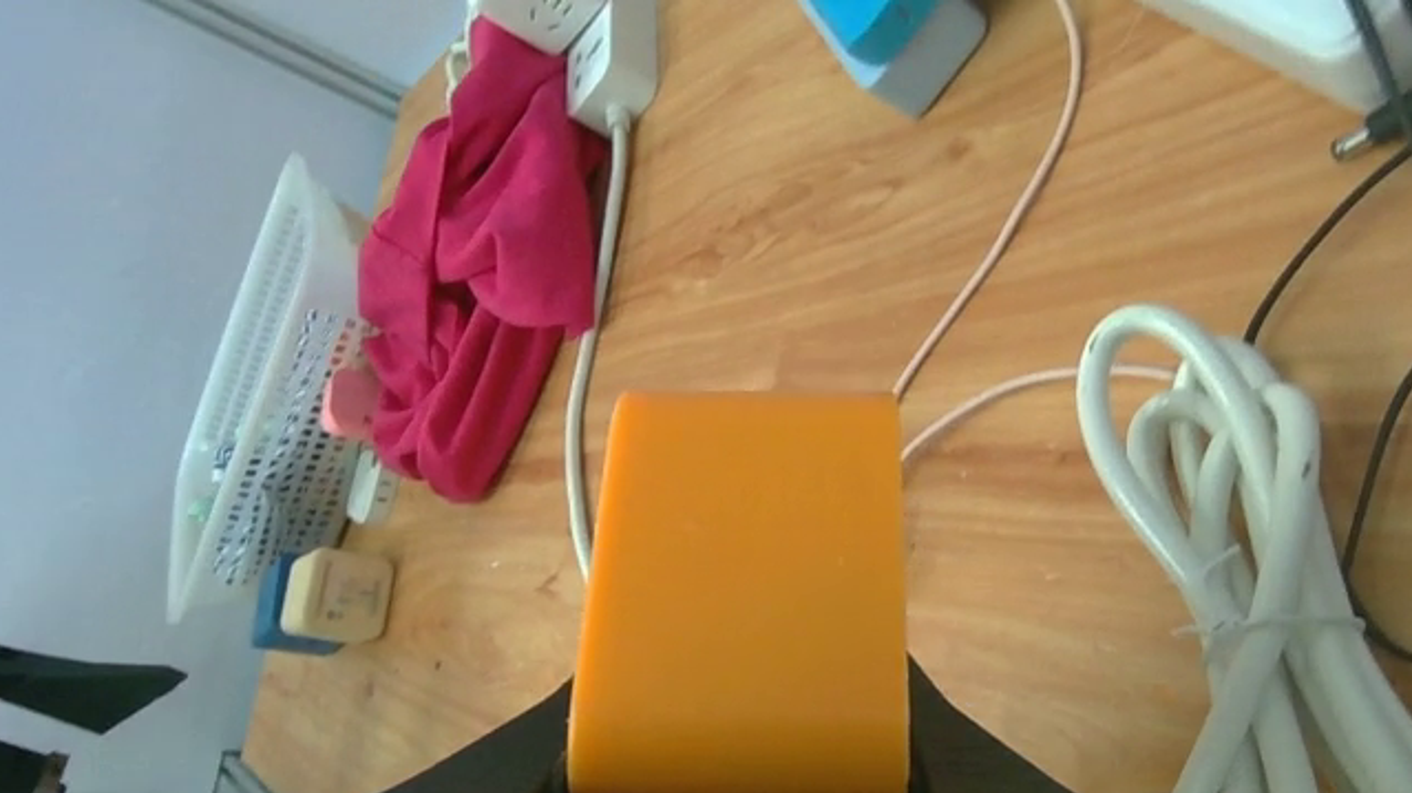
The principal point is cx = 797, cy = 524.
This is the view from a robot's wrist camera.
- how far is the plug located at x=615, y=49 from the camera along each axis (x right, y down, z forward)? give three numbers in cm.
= [-9.9, -25.8, 51.4]
